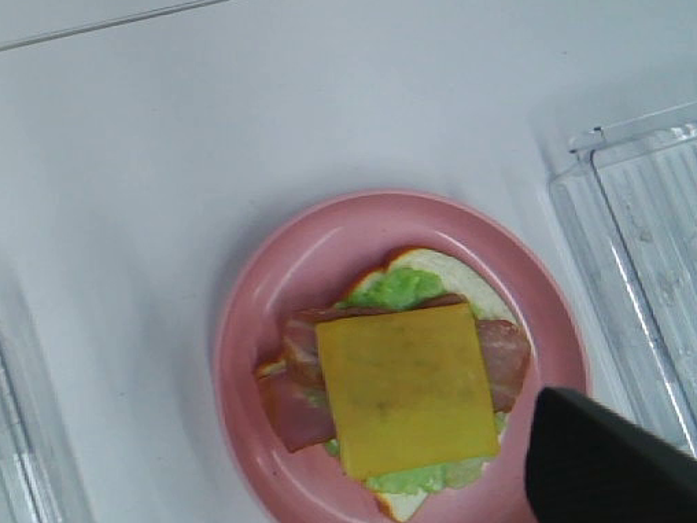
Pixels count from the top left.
1. Would a ruler show the yellow cheese slice as wider than 0.05 m? (yes/no)
yes
